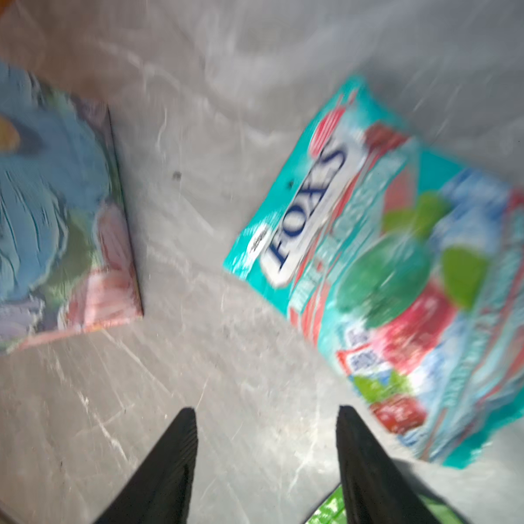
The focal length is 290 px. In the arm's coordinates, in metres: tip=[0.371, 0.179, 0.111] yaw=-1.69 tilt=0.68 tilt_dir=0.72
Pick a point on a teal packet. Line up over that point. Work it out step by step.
Teal packet: at (455, 293)
Going straight down, the gripper lands at: (341, 352)
Offset right in the image ≈ 0.052 m
Offset up in the image ≈ 0.035 m
Image right, in the arm's axes = (cos(yaw), sin(yaw)) = (cos(-1.69), sin(-1.69)) = (-0.119, -0.993)
Image up, in the arm's axes = (-sin(yaw), cos(yaw)) = (0.993, -0.119)
Move = offset right × image right + offset up × image up = 0.052 × (-0.119, -0.993) + 0.035 × (0.993, -0.119) = (0.029, -0.056) m
Goal = tip + move = (0.371, 0.179) + (0.029, -0.056) = (0.400, 0.123) m
Length of the move = √(0.029² + (-0.056)²) = 0.063 m
Already lined up (within 0.02 m)? 0.063 ≥ 0.02, so no
